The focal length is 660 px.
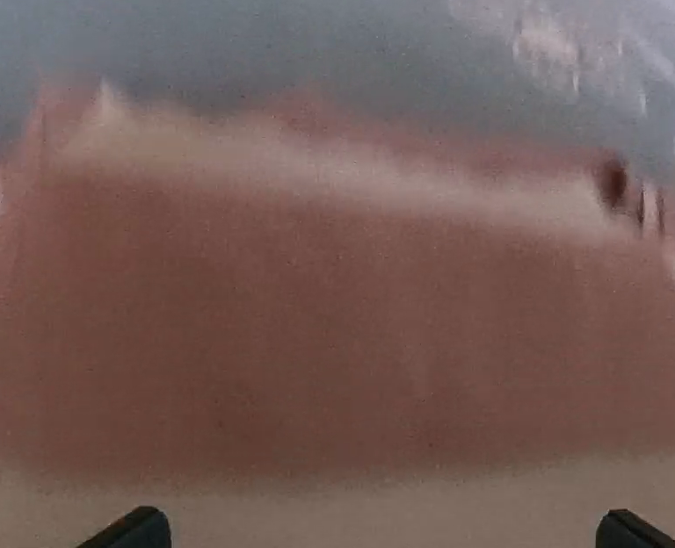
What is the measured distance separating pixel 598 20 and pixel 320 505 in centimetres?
52.3

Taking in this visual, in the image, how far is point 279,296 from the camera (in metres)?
0.22

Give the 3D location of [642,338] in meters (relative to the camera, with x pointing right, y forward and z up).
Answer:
(0.130, 0.260, -0.025)

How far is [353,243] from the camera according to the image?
0.24 meters

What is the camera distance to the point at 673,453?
230mm

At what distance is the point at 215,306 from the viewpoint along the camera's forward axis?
0.689ft

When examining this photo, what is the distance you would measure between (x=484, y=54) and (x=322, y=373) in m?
0.29

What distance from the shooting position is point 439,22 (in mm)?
426

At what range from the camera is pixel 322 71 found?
0.34m

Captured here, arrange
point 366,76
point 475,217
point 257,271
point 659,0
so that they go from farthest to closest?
point 659,0 → point 366,76 → point 475,217 → point 257,271

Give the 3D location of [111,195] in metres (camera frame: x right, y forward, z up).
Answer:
(-0.081, 0.226, 0.030)

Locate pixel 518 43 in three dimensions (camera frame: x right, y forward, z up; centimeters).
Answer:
(12.7, 44.7, 17.1)

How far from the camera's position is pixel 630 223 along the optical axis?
317mm

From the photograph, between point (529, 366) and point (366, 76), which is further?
point (366, 76)

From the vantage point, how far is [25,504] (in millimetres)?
171

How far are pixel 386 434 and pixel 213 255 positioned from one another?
8.3 cm

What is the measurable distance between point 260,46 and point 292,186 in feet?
0.43

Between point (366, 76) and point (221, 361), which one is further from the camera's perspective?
point (366, 76)

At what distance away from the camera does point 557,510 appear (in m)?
0.20

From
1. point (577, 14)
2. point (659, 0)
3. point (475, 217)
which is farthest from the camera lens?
point (659, 0)

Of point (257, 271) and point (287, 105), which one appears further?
point (287, 105)

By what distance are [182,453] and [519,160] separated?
0.742 ft

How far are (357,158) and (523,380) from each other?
0.381ft
